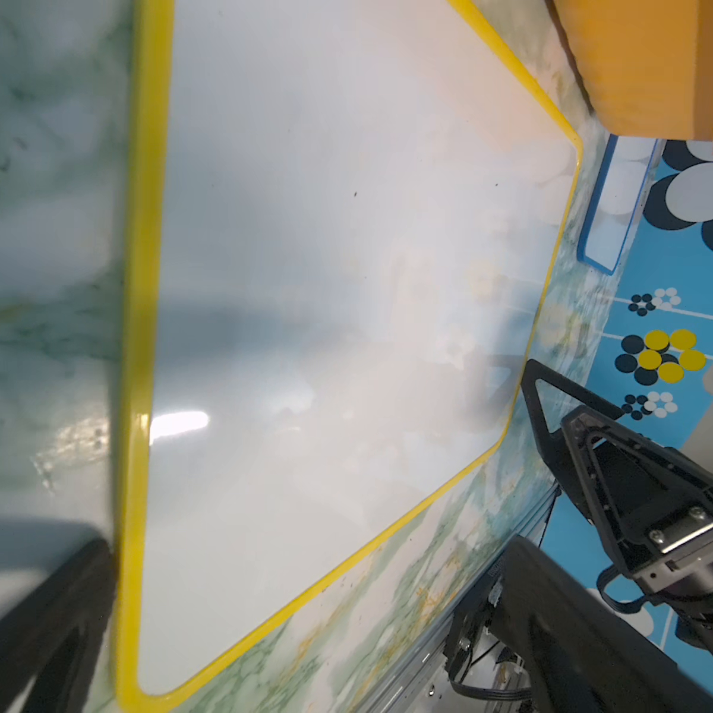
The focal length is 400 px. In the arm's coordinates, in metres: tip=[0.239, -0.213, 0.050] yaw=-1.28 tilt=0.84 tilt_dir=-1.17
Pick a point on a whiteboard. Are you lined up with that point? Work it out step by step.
Whiteboard: pixel (344, 231)
Going straight down, the gripper lands at: (211, 488)
Error right in the image ≈ 0.056 m
Error up in the image ≈ 0.064 m
Image right, in the arm's axes = (cos(yaw), sin(yaw)) = (cos(-1.28), sin(-1.28)) = (0.287, -0.958)
Image up, in the arm's axes = (-sin(yaw), cos(yaw)) = (0.958, 0.287)
Move = error right · image right + error up · image up = 0.056 · (0.287, -0.958) + 0.064 · (0.958, 0.287) = (0.077, -0.035) m
Target = tip + move = (0.239, -0.213) + (0.077, -0.035) = (0.316, -0.248) m
Length of the move = √(0.077² + (-0.035)²) = 0.085 m
Lined up (within 0.02 m)? 0.085 ≥ 0.02, so no
